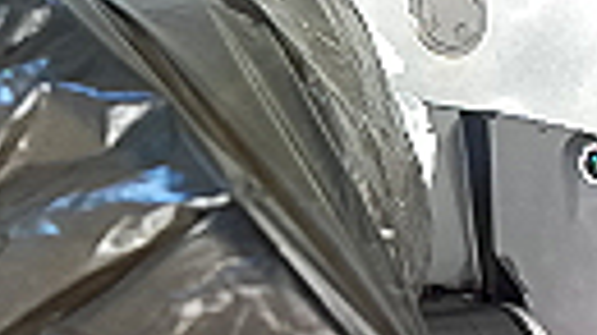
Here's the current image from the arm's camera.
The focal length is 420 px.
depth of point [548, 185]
Roughly 55.0 cm
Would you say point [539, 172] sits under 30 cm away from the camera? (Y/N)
N
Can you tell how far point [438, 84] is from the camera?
Roughly 88.4 cm
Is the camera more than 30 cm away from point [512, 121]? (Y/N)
Y
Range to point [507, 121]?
Roughly 54.6 cm
